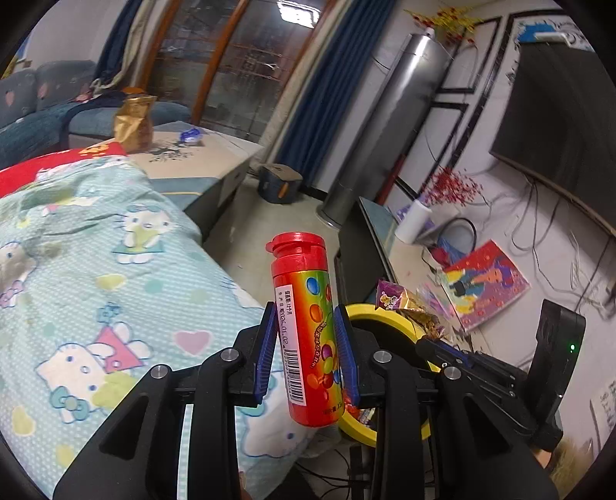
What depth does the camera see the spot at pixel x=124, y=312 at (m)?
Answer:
0.167 m.
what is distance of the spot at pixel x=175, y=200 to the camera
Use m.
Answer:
0.598 m.
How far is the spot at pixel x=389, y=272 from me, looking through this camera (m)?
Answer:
0.765 m.
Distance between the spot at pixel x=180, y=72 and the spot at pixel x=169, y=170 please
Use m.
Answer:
1.970 m.
